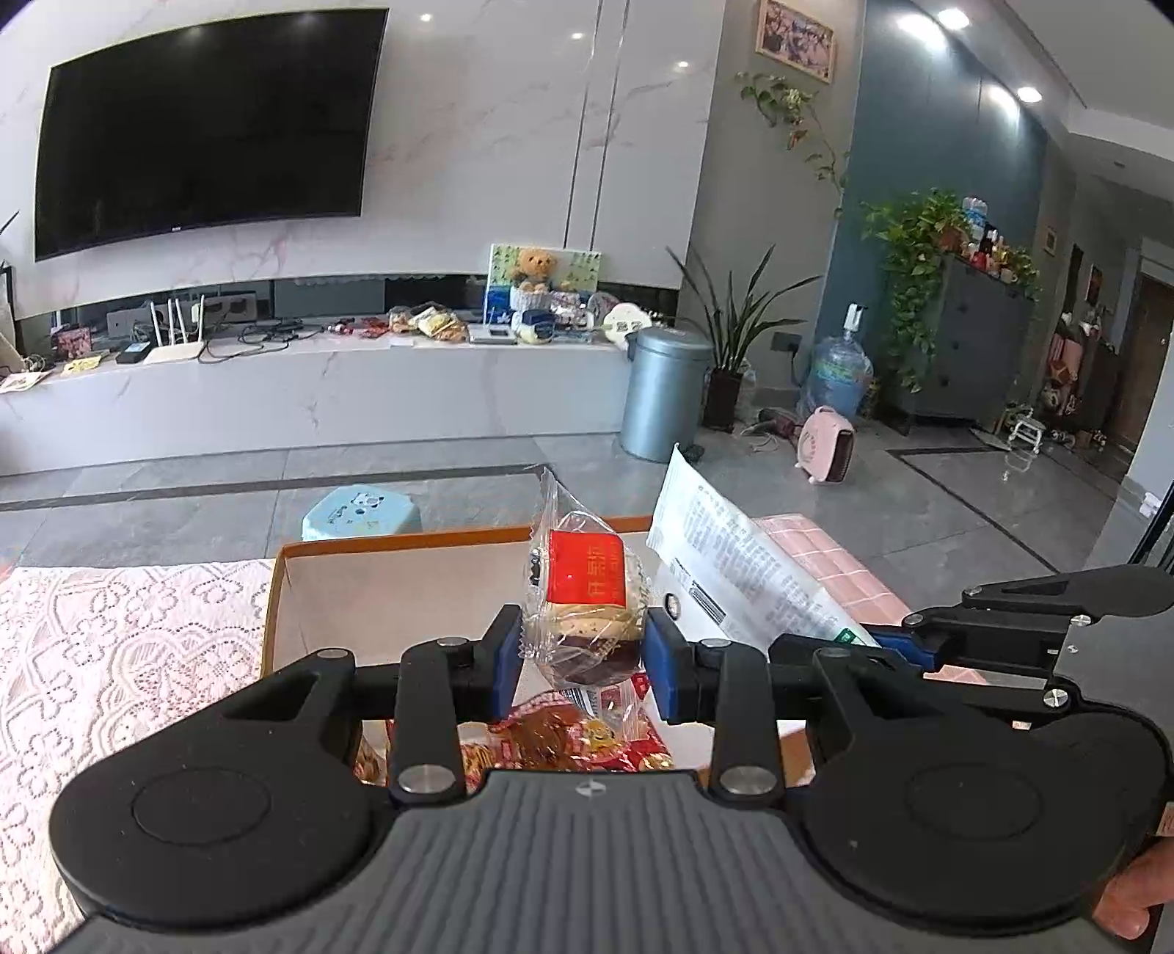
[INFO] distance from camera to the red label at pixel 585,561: 142 millimeters
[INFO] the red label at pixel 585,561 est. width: 19 millimeters
